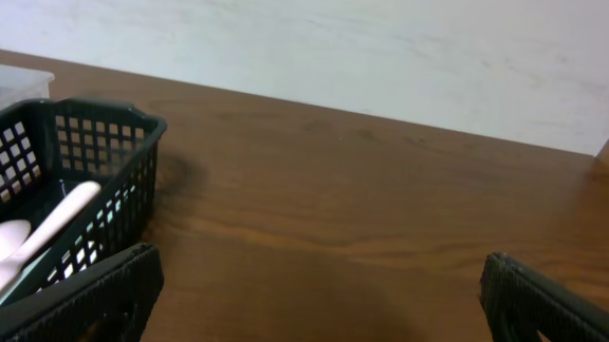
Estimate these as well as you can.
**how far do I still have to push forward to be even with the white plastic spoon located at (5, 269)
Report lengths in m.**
That'd be 0.109 metres.

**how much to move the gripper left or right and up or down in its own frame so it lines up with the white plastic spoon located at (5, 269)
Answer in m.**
Move 0.220 metres to the left and 0.105 metres down.

